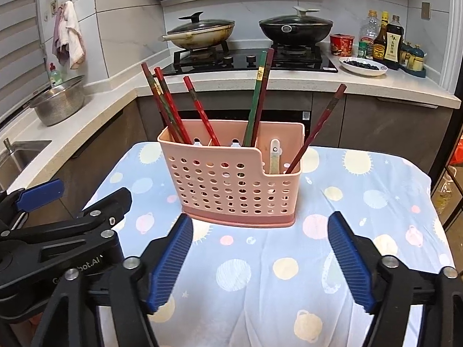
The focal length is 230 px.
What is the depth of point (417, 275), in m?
0.067
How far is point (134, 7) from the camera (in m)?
0.797
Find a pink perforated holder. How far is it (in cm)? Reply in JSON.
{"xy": [223, 185], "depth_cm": 29.1}
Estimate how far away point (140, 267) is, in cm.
6.6
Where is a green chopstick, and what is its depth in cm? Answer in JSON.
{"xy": [247, 139], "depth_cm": 29.8}
